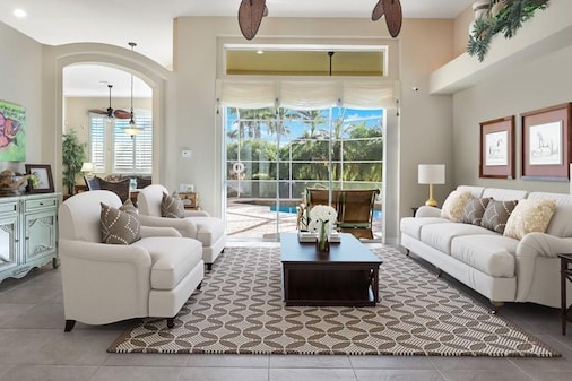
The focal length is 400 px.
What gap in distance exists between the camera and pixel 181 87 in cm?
658

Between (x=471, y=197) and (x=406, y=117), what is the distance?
194 centimetres

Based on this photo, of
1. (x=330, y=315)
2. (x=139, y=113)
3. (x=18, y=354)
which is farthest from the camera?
(x=139, y=113)

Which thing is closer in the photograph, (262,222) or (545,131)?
(545,131)

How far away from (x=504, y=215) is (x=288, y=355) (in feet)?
9.85

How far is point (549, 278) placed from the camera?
11.1 ft

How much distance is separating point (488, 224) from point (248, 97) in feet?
13.3

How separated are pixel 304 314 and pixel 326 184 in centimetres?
384

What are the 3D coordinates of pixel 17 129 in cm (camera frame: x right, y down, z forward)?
(-318, -72, 471)

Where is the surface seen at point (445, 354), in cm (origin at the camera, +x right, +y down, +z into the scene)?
(106, 108, 274)

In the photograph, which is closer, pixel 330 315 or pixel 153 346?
pixel 153 346

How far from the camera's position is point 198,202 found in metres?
6.54

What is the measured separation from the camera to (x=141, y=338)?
290cm

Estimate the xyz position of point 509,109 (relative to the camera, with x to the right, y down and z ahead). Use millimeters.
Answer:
(2853, -1044, 5201)

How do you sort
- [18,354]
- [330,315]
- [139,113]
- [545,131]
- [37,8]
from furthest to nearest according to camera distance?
[139,113], [37,8], [545,131], [330,315], [18,354]

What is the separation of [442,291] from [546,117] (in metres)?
2.26

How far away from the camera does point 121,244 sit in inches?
126

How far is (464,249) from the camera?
3907 mm

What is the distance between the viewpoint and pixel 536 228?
3.75m

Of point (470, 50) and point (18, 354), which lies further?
point (470, 50)

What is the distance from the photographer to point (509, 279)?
3394 millimetres

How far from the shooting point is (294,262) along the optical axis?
11.9 feet

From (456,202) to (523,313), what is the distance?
2.14 m
